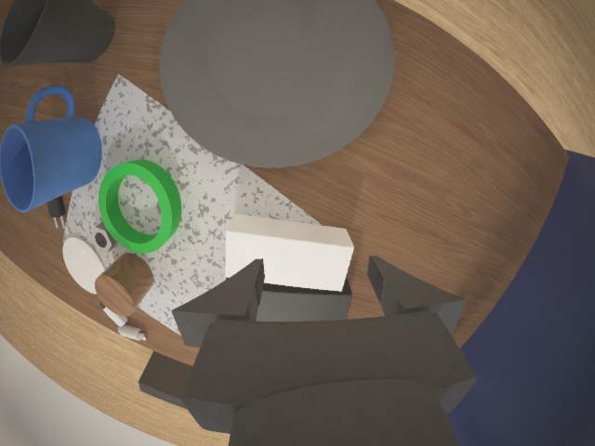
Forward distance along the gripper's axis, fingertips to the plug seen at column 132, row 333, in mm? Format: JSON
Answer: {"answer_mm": 98}
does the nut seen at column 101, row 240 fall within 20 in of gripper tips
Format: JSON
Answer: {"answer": true}
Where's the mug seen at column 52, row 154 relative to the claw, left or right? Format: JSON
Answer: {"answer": "left"}
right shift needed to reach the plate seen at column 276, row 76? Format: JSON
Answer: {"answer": false}
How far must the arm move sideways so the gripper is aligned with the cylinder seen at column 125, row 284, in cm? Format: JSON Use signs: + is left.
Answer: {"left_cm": 20.0}
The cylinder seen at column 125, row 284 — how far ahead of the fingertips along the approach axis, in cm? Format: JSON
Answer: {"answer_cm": 6.1}
